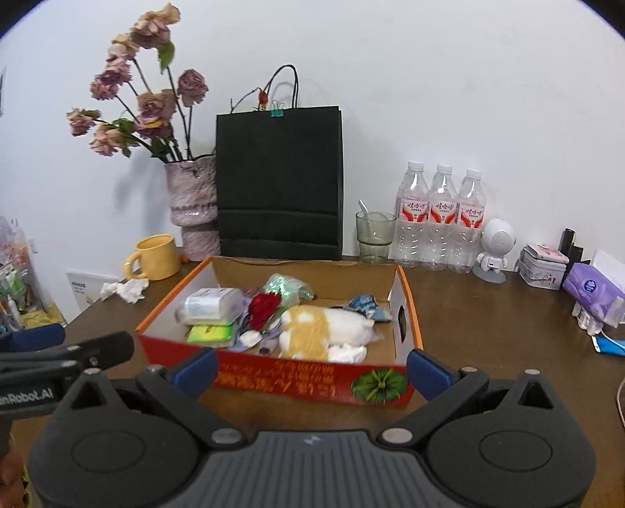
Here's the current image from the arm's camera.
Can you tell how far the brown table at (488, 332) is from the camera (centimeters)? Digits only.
40.7
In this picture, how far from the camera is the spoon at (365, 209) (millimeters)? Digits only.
630
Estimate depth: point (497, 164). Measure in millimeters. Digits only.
509
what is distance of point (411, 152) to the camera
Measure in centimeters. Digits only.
54.9
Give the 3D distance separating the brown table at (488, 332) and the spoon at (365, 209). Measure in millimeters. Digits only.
372
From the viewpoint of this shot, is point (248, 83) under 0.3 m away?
No.
